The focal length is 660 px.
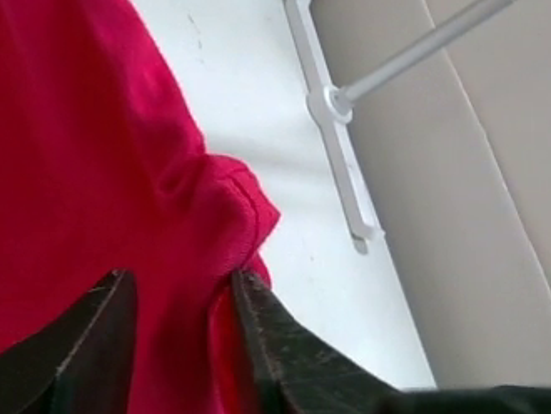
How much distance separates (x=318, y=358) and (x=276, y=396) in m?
0.016

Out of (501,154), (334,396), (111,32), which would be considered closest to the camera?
(334,396)

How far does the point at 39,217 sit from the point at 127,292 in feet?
0.134

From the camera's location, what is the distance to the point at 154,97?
14.6 cm

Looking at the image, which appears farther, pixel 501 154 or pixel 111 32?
pixel 501 154

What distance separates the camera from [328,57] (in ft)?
3.196

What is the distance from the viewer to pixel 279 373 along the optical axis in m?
0.086

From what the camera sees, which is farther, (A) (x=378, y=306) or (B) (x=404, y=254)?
(B) (x=404, y=254)

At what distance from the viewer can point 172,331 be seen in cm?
14.6

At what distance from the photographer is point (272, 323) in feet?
0.350

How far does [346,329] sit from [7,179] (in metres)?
0.557

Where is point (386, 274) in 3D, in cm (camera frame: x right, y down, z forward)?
(13.2, 8.2, 80.7)

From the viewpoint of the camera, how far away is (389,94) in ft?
2.997

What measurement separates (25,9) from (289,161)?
1.937 ft

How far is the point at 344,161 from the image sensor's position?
79.9cm

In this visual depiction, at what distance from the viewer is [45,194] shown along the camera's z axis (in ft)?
0.517

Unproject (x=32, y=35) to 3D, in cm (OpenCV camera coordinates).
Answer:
(-5.6, -4.0, 14.7)

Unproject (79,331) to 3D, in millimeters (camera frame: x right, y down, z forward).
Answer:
(-31, 20, 100)

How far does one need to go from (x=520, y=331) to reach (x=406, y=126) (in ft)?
0.969

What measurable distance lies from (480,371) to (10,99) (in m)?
0.763

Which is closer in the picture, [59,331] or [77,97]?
[59,331]

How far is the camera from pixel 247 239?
0.140 m

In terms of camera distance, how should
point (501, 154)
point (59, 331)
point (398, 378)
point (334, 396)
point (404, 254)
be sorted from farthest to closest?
1. point (404, 254)
2. point (501, 154)
3. point (398, 378)
4. point (59, 331)
5. point (334, 396)
